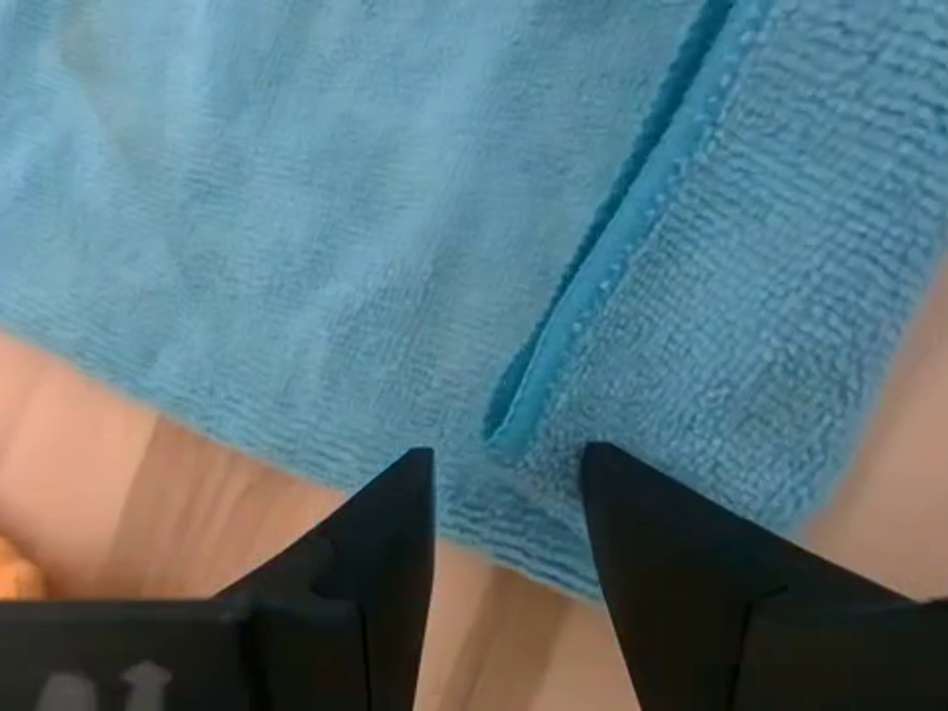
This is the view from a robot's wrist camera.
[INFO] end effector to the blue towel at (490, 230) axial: 1.5in
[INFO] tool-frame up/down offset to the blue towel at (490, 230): up 1.4in
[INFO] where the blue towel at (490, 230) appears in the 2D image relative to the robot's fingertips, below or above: above
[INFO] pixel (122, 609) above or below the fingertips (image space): below
